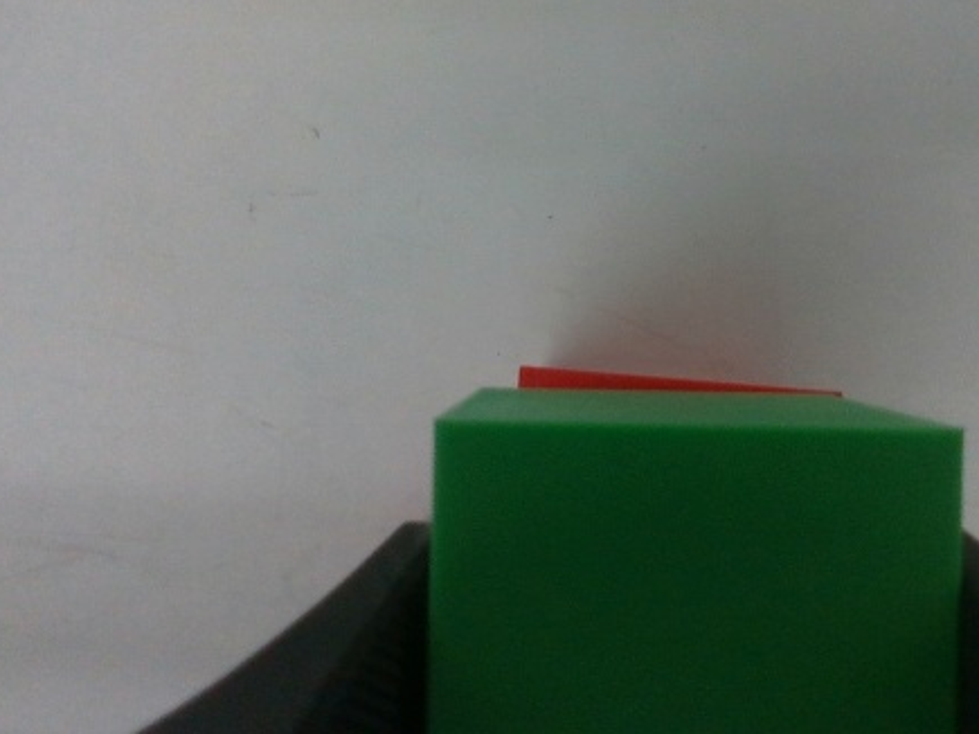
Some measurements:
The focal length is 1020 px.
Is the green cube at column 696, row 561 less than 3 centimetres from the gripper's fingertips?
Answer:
Yes.
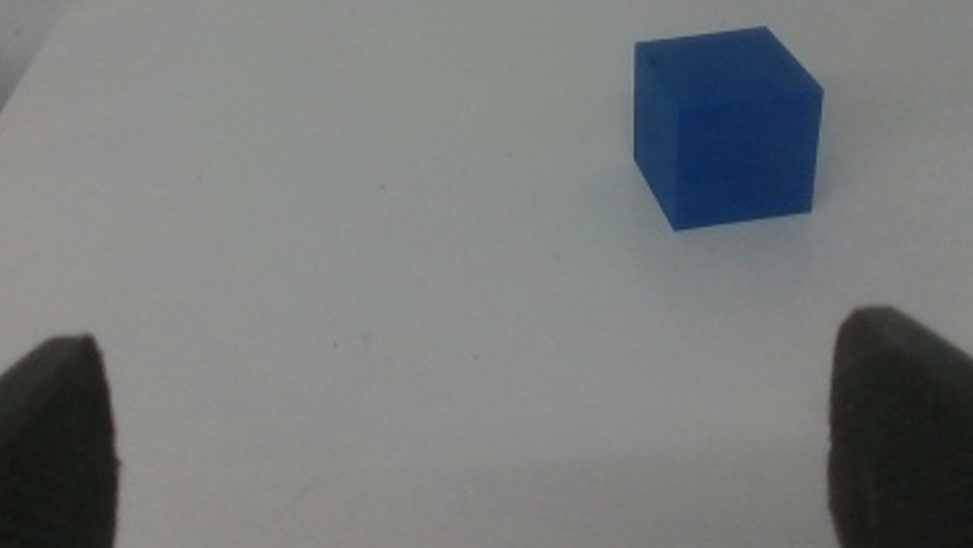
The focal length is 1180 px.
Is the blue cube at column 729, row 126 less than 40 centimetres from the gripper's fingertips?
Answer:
Yes.
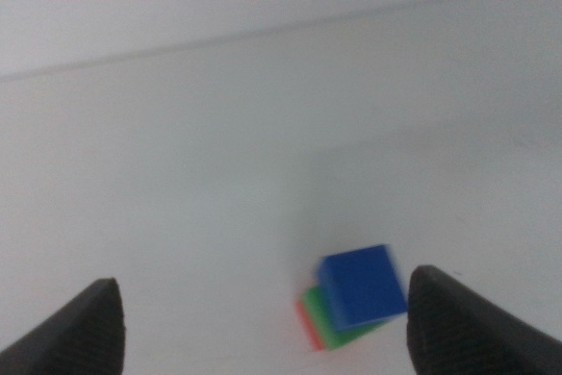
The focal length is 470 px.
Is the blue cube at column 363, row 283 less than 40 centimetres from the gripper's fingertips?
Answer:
Yes.
